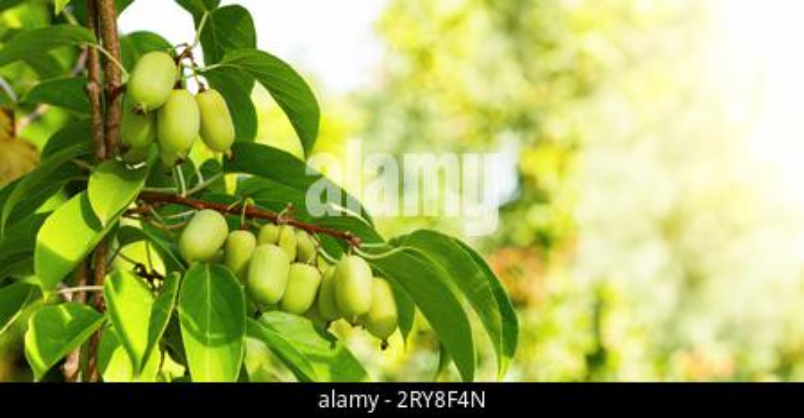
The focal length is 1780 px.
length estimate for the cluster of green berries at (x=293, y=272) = 8.3 cm
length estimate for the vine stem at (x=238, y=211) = 8.6 cm
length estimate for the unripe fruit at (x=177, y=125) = 2.6 cm
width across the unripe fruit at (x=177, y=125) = 1.5 cm
